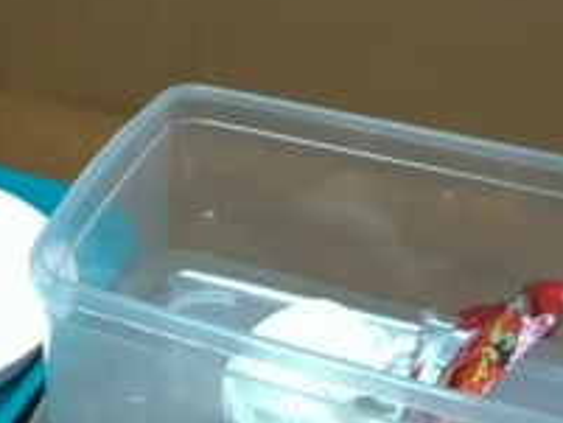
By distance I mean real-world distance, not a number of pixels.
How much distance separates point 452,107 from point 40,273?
1.265 ft

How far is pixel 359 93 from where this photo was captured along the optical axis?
619 mm

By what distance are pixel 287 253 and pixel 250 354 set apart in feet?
0.575

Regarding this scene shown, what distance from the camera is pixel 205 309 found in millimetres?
433

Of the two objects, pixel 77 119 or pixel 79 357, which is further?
pixel 77 119

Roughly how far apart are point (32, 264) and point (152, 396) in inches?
2.34

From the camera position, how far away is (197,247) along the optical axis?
0.451 meters

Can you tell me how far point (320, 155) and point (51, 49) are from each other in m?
0.305

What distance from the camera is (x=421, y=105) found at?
2.016 feet

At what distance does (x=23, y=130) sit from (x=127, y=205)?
0.268 meters

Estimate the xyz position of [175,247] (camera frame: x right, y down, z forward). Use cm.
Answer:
(-5.3, 1.8, 44.5)

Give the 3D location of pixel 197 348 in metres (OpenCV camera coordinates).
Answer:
(-0.026, 0.041, 0.279)

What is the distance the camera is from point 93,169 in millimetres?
338

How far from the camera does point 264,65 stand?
24.49 inches

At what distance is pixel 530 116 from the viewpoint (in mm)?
605

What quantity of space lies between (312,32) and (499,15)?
0.115 meters

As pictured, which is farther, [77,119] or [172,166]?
[77,119]

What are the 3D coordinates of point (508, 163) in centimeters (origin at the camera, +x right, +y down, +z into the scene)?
(9.5, -2.1, 41.4)

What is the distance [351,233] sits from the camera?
1.436 feet

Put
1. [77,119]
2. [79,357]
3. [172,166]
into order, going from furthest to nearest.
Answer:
[77,119]
[172,166]
[79,357]

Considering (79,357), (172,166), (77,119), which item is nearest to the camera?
(79,357)

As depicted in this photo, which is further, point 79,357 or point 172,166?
point 172,166

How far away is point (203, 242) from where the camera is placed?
450 millimetres
